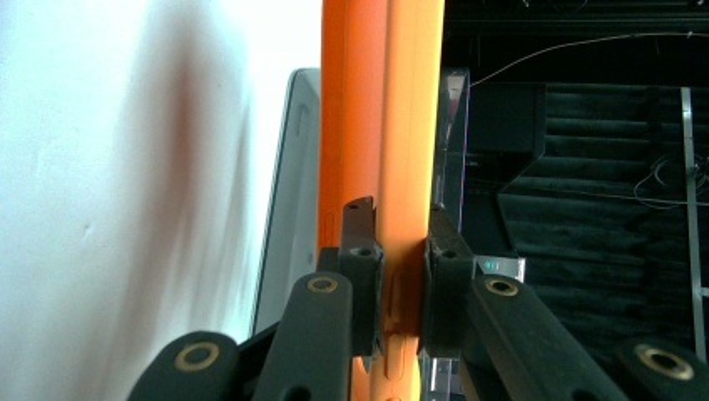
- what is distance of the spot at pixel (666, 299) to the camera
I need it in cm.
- 182.5 cm
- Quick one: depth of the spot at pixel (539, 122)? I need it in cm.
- 133.0 cm
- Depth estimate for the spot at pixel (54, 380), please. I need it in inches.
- 3.3 in
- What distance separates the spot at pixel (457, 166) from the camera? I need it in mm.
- 178 mm
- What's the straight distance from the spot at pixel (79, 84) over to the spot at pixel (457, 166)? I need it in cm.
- 14.8 cm
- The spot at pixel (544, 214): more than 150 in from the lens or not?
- No
